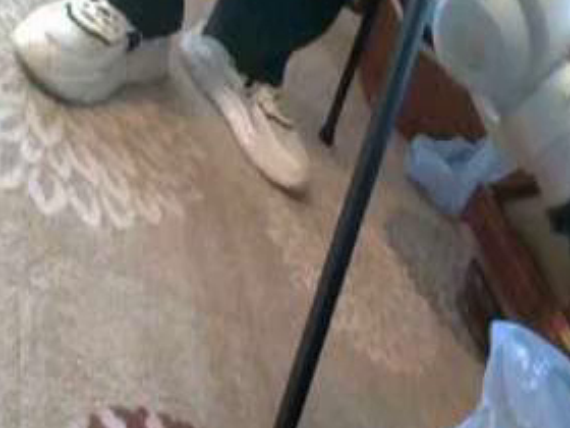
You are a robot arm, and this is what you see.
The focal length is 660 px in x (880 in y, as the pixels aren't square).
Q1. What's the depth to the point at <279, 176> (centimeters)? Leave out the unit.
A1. 110.0

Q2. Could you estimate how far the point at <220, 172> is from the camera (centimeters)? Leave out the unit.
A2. 103.6

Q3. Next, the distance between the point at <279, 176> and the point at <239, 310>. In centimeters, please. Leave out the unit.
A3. 30.6

